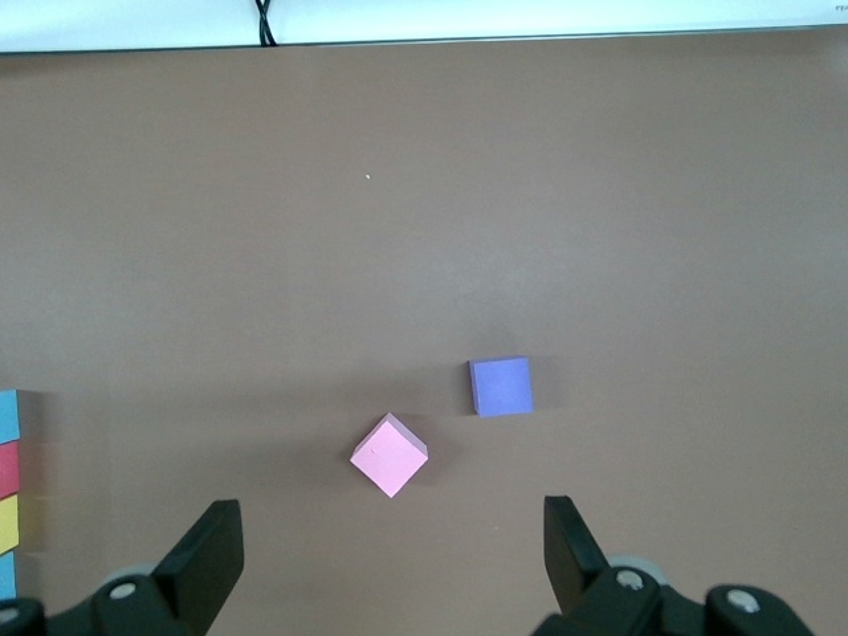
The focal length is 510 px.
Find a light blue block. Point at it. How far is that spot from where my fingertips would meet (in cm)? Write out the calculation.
Where the fingertips would meet: at (393, 506), depth ≈ 16.4 cm
Light blue block: at (9, 423), depth ≈ 59.9 cm
Ahead = object depth − fingertip depth = 59.9 − 16.4 = 43.5 cm
Right of the fingertips ≈ -48.1 cm
Down from the fingertips ≈ 6.2 cm
Straight-line distance = √(ahead² + right² + down²) = √(43.5² + (-48.1)² + 6.2²) = 65.1 cm
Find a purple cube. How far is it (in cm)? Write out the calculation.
Location: (501, 387)
Opposite edges: (472, 389), (530, 383)
Span in pixels = √((530 − 472)² + (389 − 383)²) = 58 px
Physical span ≈ 6.3 cm
Depth = focal length × physical span / span in pixels = 510 × 6.3 / 58 = 55.4 cm
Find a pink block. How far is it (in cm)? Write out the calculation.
Location: (390, 456)
Opposite edges: (369, 435), (412, 474)
Span in pixels = √((412 − 369)² + (474 − 435)²) = 58 px
Physical span ≈ 6.4 cm
Depth = focal length × physical span / span in pixels = 510 × 6.4 / 58 = 56.3 cm
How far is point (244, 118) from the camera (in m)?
0.615
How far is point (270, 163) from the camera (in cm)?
61.6
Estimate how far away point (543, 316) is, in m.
0.621
